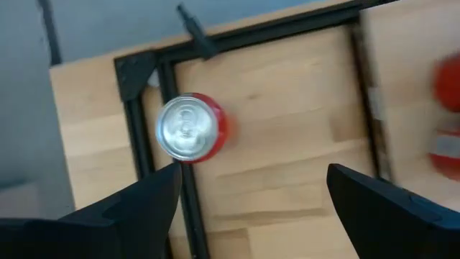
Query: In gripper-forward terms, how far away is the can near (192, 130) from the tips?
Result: around 8.9 centimetres
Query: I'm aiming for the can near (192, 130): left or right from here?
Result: left
